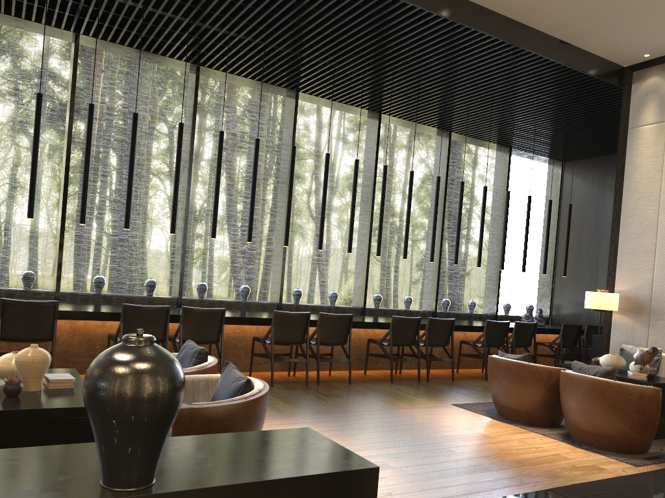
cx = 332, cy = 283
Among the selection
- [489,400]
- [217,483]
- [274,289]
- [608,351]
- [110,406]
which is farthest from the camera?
[274,289]

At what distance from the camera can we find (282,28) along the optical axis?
20.8ft

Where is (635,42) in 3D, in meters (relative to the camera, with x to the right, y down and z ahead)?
(3.45, -2.74, 6.54)

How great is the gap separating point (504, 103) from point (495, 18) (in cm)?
235

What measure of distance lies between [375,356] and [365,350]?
0.45m

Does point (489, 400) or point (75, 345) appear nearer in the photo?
point (75, 345)

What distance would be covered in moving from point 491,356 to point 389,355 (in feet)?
5.73

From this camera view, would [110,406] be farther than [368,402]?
No

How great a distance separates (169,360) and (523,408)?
4.32 metres

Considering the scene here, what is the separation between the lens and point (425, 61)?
6956 millimetres

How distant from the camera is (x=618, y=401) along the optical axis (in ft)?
14.8

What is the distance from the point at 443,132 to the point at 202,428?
331 inches

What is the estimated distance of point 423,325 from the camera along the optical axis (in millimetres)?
7928

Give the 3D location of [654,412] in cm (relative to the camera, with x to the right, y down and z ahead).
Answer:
(255, 103, 455)

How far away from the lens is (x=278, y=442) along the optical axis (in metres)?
2.41

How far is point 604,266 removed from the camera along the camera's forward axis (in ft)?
34.8

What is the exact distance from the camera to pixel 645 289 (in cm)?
685

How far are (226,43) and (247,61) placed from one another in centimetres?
54

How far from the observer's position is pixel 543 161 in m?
11.3

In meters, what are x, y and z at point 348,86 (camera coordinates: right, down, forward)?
(0.22, -2.76, 8.07)

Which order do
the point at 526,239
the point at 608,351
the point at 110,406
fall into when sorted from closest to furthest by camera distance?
the point at 110,406, the point at 608,351, the point at 526,239

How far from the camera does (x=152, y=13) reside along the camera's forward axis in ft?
20.9
